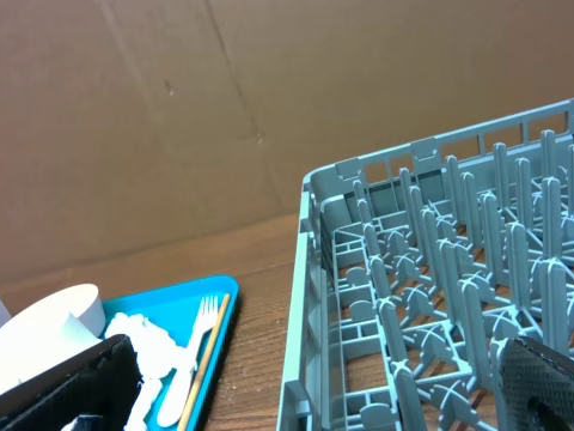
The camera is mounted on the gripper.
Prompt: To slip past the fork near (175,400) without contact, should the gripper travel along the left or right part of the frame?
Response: right

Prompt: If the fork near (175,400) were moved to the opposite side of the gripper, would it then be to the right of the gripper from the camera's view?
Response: yes

